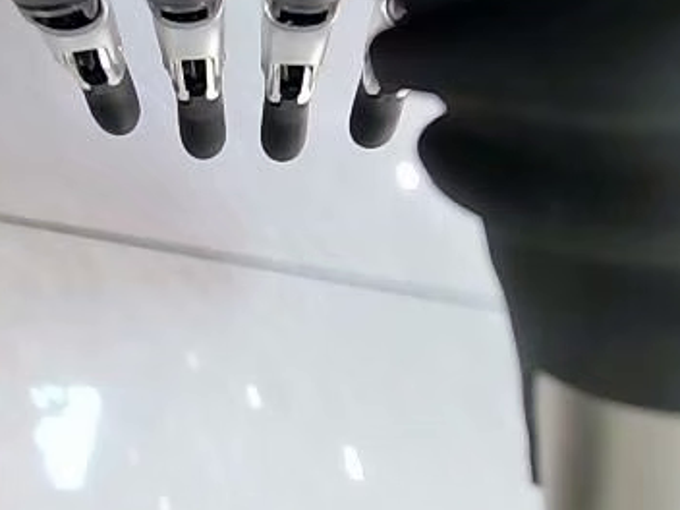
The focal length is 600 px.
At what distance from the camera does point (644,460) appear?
0.085 m
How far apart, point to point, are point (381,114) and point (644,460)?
0.120 m
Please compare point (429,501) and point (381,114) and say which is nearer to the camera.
point (381,114)
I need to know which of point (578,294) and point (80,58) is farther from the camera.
point (80,58)
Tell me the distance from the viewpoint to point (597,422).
0.084 m
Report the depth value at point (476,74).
0.065 m
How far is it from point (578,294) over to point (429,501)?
0.908 m
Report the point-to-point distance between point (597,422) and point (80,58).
0.133 m
